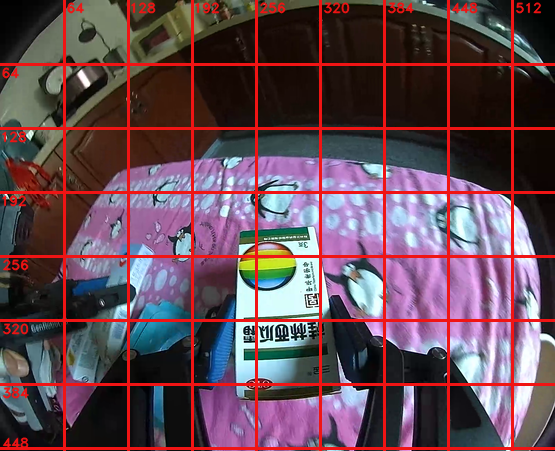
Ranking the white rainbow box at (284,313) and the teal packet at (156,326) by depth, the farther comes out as the teal packet.
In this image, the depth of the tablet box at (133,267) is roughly 6.6 in.
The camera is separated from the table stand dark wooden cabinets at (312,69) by 29.1 in.
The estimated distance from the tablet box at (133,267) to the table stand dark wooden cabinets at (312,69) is 41.8 in.
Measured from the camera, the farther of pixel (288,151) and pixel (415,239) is pixel (288,151).
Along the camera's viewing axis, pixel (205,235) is 8.7 in out.
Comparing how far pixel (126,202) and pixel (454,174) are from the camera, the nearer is pixel (126,202).
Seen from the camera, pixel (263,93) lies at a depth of 36.6 in.
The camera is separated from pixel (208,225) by 8.9 in.
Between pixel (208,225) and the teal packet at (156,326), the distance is 4.8 in.
